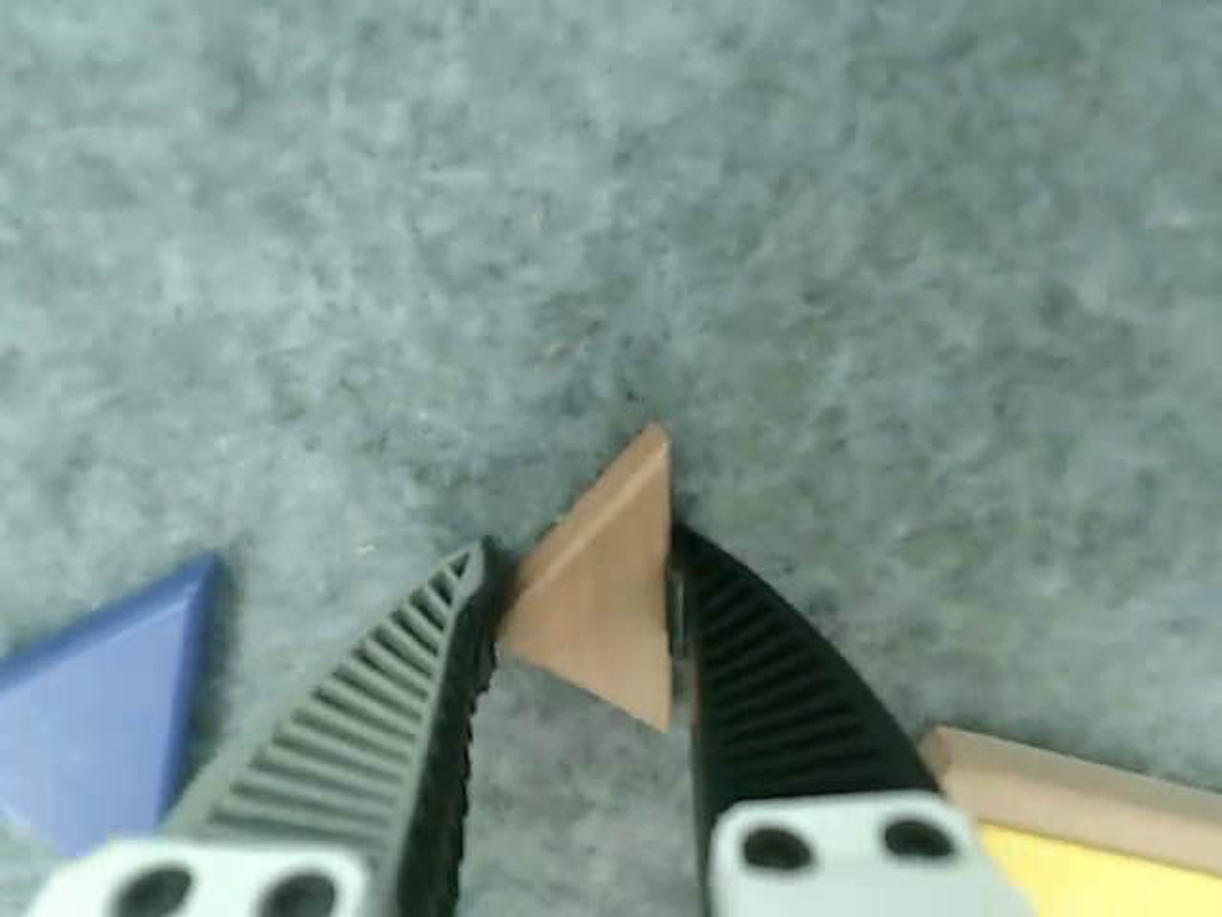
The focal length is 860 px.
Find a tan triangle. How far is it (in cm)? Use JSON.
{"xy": [606, 610], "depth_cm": 11.2}
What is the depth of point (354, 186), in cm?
9.4
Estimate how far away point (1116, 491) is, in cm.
10.8
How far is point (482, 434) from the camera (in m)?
0.107
